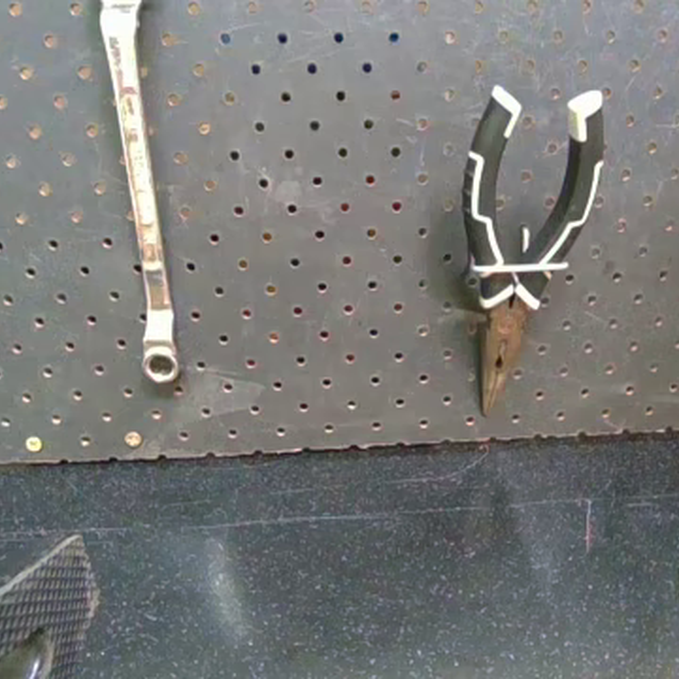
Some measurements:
To aim at the wrench near <140, 189>, must I shift up or down in what my camera sees?
Answer:
up
How far left/right must the TCP travel to sit in line with the wrench near <140, 189>? A rough figure will do.
Answer:
left 5 inches
Can you tell how far the wrench near <140, 189> is from the camera? A rough figure will do.
Answer:
11 inches
